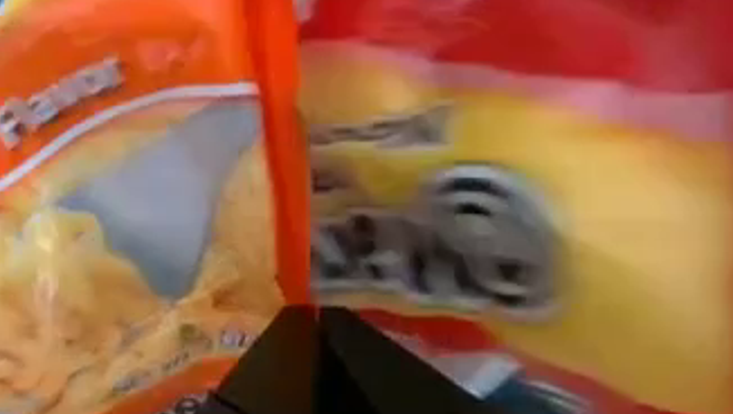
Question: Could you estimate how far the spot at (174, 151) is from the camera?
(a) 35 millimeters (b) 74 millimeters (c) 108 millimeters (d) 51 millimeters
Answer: (c) 108 millimeters

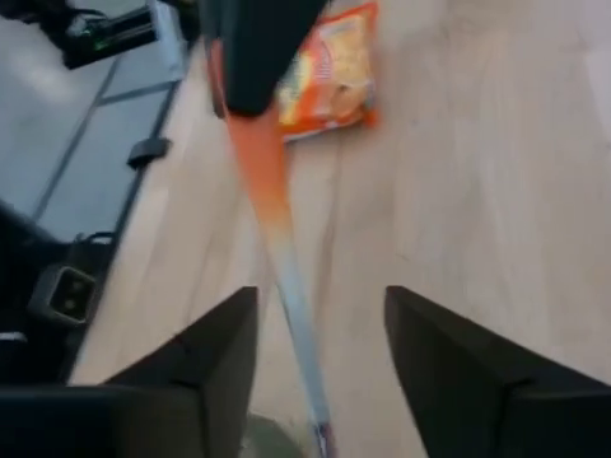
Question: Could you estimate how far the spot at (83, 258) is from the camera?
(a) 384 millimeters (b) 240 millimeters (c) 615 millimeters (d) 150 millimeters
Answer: (a) 384 millimeters

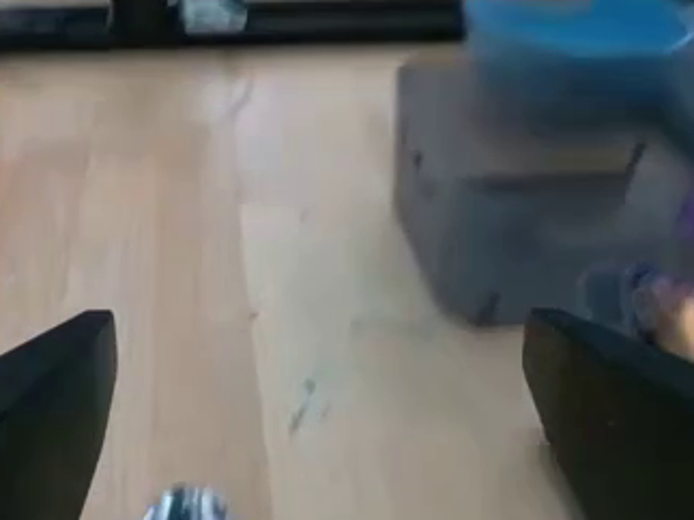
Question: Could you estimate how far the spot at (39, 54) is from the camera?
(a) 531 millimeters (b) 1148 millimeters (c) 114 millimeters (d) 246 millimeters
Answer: (a) 531 millimeters

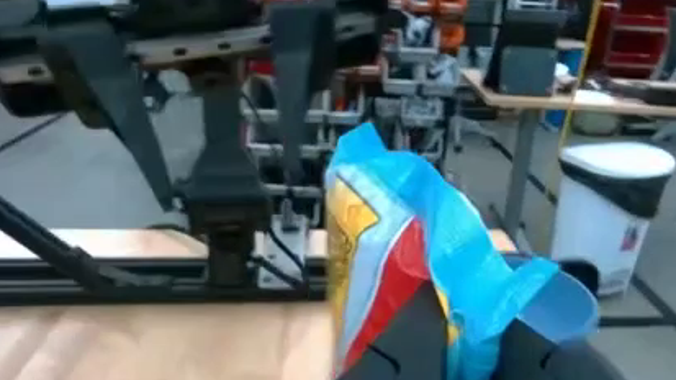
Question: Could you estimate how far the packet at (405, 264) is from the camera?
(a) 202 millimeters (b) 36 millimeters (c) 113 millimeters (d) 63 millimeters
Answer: (c) 113 millimeters

